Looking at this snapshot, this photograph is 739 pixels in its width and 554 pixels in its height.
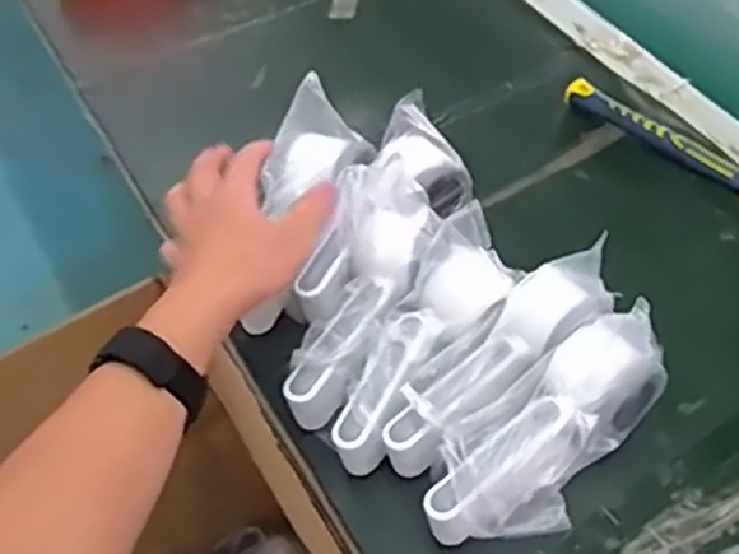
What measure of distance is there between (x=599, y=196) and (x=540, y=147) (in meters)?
0.078

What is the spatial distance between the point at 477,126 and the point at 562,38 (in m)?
0.138

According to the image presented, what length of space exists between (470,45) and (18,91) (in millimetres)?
1535

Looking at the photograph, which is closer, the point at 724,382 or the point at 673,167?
the point at 724,382

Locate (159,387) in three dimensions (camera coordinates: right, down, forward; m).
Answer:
(-0.109, 0.060, 0.499)

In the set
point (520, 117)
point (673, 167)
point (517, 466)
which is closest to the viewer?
point (517, 466)

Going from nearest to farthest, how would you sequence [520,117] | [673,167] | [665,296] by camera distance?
[665,296] → [673,167] → [520,117]

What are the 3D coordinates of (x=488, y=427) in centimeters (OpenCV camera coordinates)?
(7.1, 8.8, 51.8)

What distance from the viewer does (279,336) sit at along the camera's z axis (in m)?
0.662

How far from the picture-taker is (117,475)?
1.503ft

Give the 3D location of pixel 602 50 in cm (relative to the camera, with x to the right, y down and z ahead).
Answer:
(21.3, -20.6, 80.9)

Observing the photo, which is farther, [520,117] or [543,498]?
[520,117]

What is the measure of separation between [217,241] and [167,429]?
5.07 inches

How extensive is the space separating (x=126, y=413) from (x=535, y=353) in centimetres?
24.1

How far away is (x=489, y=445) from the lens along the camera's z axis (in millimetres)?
513

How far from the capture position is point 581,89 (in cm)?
74.8

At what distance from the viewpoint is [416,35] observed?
0.872 metres

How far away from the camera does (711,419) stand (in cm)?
55.4

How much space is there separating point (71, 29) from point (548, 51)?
47.2cm

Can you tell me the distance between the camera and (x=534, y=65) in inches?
31.95

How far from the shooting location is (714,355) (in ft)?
1.916

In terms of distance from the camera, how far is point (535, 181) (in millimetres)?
714

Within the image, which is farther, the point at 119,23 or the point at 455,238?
the point at 119,23
